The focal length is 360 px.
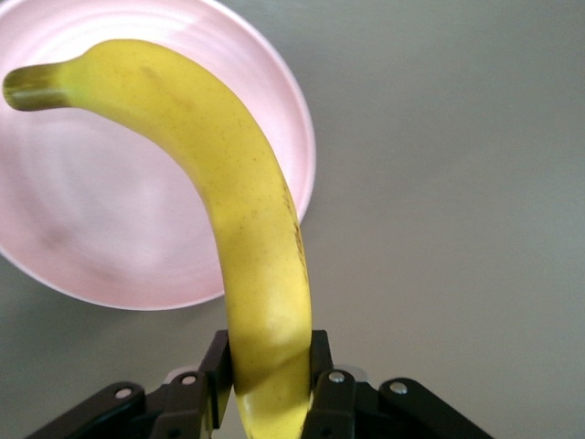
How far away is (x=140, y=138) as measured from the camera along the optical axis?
22.2 cm

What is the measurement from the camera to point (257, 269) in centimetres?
13.0

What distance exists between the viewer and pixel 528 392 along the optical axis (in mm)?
476

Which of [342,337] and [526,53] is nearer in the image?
[526,53]

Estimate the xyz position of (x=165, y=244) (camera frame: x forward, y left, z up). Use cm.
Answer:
(25.3, 9.2, -1.7)

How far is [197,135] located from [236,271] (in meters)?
0.050

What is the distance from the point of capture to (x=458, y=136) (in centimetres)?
28.4

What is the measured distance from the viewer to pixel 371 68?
0.244 meters

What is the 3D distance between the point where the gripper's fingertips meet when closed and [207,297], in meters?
0.111

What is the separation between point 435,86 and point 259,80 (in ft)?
0.439

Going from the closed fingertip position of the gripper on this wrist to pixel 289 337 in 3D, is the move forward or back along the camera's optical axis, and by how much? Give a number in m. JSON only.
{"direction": "back", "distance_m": 0.030}

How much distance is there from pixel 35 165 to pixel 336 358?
11.72 inches

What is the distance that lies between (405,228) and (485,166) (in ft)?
0.284

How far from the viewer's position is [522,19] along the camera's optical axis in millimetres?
257

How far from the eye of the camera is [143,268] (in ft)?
0.831

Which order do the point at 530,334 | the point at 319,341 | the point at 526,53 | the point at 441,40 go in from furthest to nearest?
1. the point at 530,334
2. the point at 526,53
3. the point at 441,40
4. the point at 319,341

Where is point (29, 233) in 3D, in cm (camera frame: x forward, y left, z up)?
(22.0, 16.6, -0.8)

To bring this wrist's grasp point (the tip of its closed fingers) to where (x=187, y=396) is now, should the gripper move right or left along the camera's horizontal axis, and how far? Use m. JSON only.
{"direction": "left", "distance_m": 0.022}

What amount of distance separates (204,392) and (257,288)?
38mm

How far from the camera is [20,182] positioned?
0.691 ft

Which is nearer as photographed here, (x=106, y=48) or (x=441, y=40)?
(x=106, y=48)

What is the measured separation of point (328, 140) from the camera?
258 millimetres

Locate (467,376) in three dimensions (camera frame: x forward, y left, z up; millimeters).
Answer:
(424, -209, -188)

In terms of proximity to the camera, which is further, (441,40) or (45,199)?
(441,40)

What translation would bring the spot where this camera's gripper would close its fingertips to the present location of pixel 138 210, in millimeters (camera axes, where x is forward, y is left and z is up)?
(76, 95, 67)

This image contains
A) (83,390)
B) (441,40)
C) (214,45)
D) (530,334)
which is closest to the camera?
(214,45)

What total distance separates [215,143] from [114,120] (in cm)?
4.2
